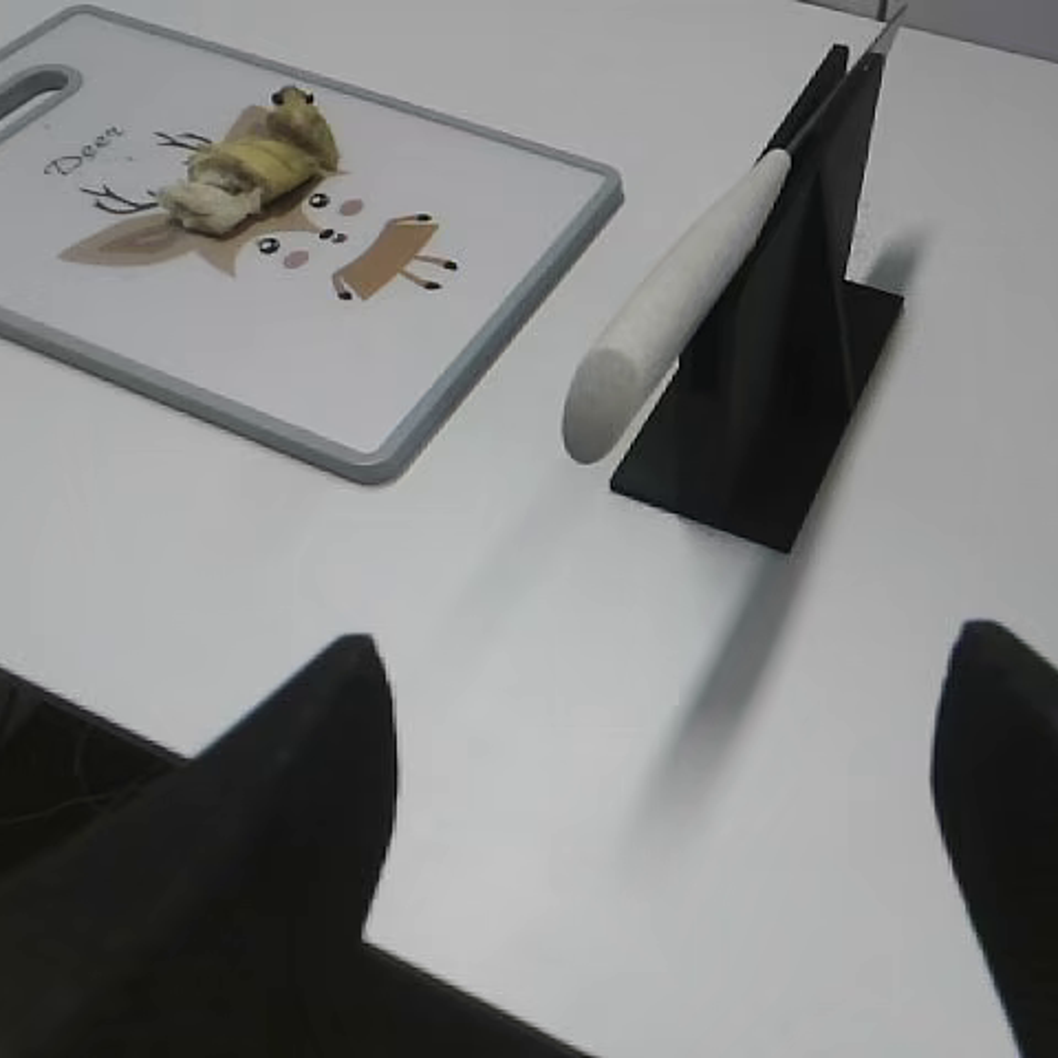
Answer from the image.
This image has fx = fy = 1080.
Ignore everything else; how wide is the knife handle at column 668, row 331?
around 2 cm
